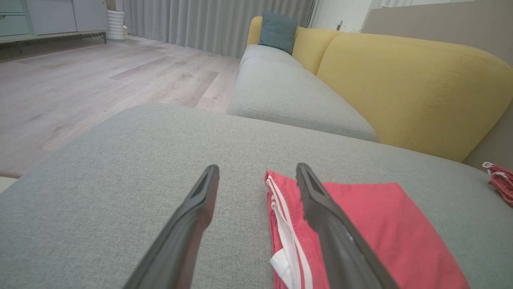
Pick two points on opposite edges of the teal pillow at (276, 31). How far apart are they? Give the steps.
Real size ≈ 43.4 cm
Edge pixels: (261, 29), (294, 35)
Size in pixels = sqrt((294 - 261)^2 + (35 - 29)^2) = 34 px
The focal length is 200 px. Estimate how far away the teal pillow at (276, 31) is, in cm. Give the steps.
Distance from the camera = focal length * real size / size in pixels = 200 * 43.4 / 34 = 255.3 cm
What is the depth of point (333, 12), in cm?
225.2
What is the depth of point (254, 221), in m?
0.230
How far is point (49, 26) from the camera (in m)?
1.606
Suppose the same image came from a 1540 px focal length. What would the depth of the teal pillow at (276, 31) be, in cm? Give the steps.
Distance from the camera = focal length * real size / size in pixels = 1540 * 43.4 / 34 = 1965.8 cm
